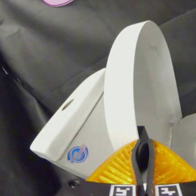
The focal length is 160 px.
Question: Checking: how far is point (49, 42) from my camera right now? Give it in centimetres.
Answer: 61.9 cm

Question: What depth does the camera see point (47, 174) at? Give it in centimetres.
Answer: 50.5 cm

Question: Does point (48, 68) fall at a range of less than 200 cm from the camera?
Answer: yep

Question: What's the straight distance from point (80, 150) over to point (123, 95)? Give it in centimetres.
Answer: 21.9 cm

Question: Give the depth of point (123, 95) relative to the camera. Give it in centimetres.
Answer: 14.0 cm

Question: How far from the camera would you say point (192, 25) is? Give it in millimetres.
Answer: 475 mm

